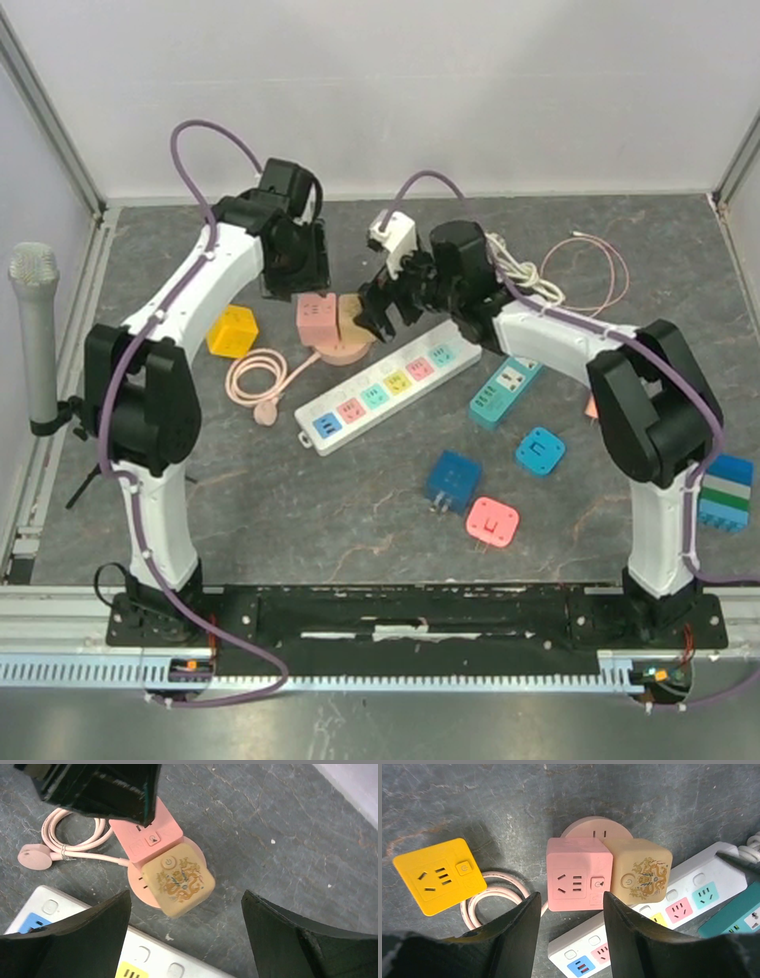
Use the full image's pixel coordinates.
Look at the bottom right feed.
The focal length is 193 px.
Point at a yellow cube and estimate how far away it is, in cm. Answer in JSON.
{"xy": [438, 875], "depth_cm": 17.8}
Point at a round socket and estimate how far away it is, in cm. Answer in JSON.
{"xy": [595, 831], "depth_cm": 22.0}
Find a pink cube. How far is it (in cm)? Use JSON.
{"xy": [578, 873], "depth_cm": 17.3}
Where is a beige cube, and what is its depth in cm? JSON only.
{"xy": [640, 871], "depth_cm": 18.0}
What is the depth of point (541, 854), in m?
0.253
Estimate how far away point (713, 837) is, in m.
0.273
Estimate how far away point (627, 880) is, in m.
0.179
